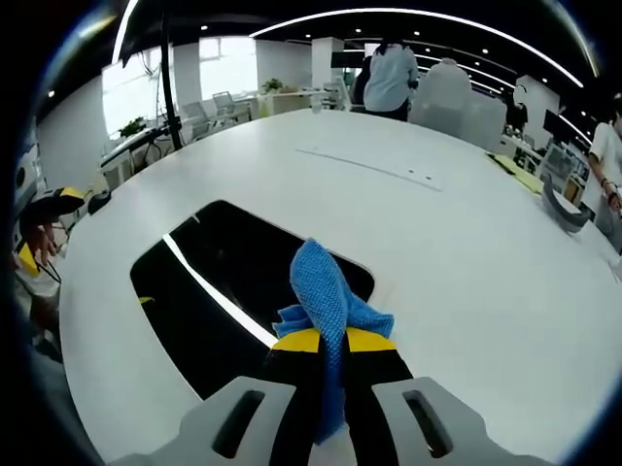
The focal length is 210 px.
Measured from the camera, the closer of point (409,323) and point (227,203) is point (409,323).
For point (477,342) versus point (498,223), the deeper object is point (498,223).
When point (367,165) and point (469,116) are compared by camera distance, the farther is point (469,116).
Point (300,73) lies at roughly 4636mm from the camera.
